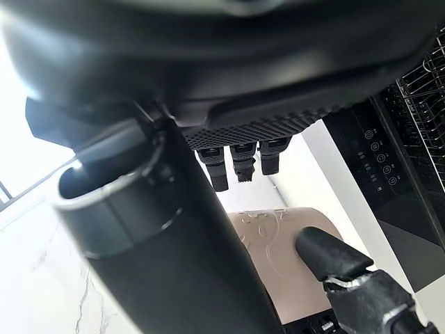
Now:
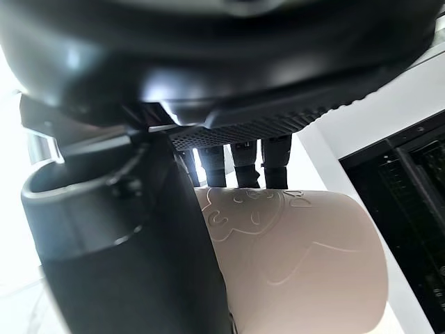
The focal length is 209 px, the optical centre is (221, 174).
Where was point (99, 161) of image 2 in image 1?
moved
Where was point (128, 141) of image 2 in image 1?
moved
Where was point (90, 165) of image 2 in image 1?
moved
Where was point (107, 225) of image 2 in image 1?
moved
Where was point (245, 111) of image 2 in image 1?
on the gripper
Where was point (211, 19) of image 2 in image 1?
on the gripper
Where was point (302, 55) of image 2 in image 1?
on the gripper
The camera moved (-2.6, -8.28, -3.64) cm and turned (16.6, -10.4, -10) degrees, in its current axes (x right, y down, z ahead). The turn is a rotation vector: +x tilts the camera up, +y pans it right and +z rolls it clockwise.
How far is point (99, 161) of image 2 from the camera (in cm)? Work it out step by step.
Same point in image 1: it moved, so can't triangulate
Depth ≈ 5.0 cm
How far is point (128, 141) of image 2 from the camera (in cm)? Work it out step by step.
Same point in image 1: it moved, so can't triangulate
Depth ≈ 5.1 cm
